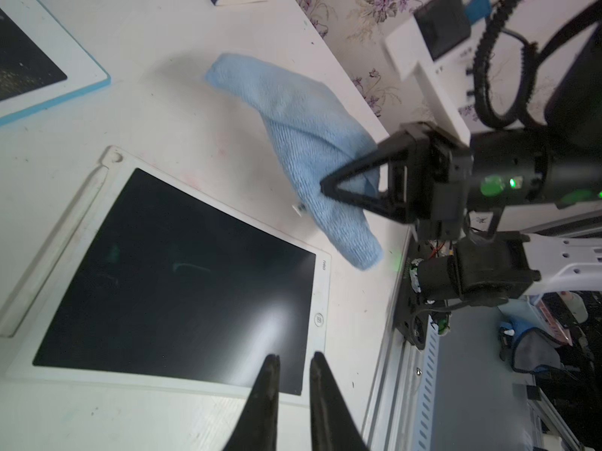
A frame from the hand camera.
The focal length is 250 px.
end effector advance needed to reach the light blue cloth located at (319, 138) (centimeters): 15.5
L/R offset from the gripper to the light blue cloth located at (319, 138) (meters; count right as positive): 0.019
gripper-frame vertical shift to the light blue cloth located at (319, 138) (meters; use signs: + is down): -0.051
